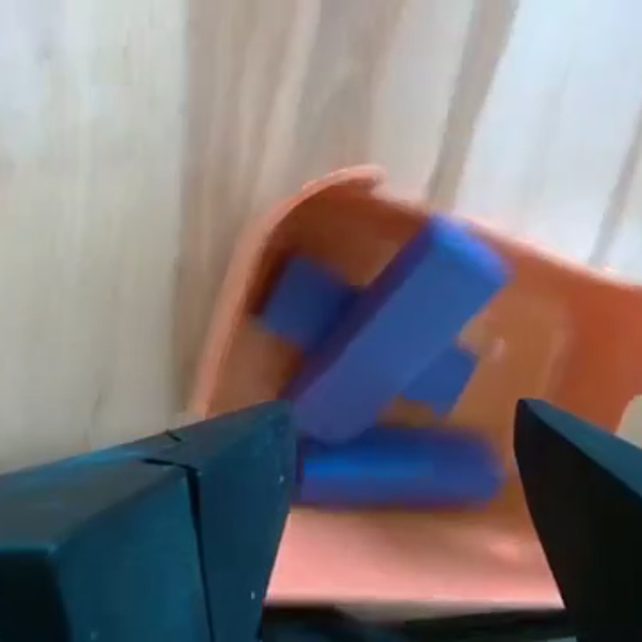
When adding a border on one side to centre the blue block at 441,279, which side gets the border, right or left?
Right
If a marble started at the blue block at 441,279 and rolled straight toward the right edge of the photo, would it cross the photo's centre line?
No
